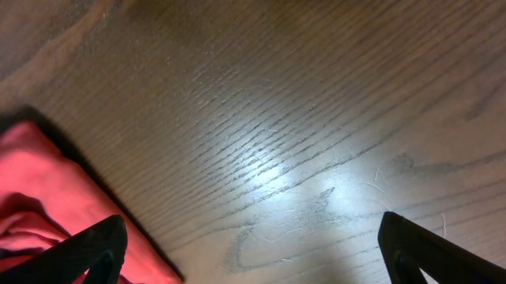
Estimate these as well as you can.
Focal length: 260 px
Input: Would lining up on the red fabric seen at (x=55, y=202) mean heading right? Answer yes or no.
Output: no
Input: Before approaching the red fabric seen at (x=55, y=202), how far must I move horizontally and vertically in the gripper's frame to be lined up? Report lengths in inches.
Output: 6.5 inches left, 2.5 inches down
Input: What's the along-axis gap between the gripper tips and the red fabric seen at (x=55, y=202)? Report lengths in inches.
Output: 3.9 inches
